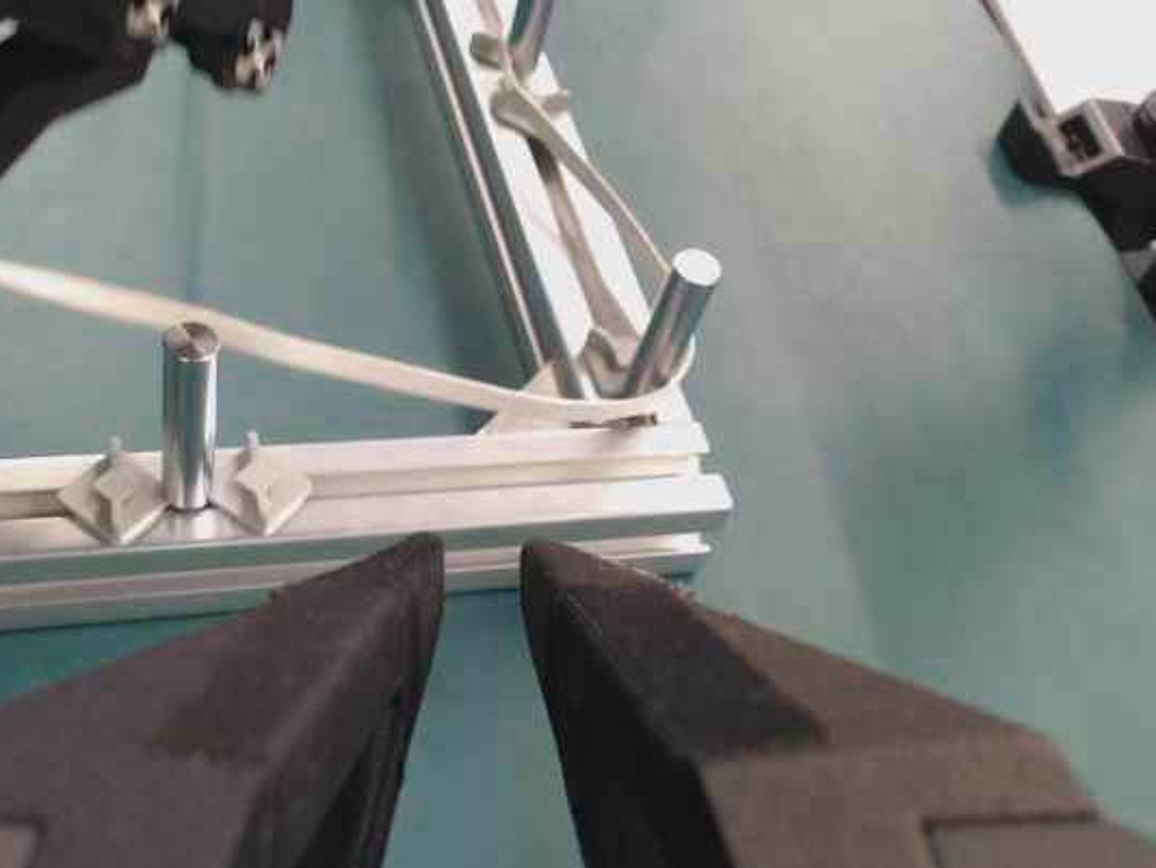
**What gripper opening do I need for the pins @ (187,412) (centimetres)? Format: JSON**
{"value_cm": 1.2}

**Camera distance of the pins @ (187,412) (centimetres)? Format: JSON**
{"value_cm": 30.4}

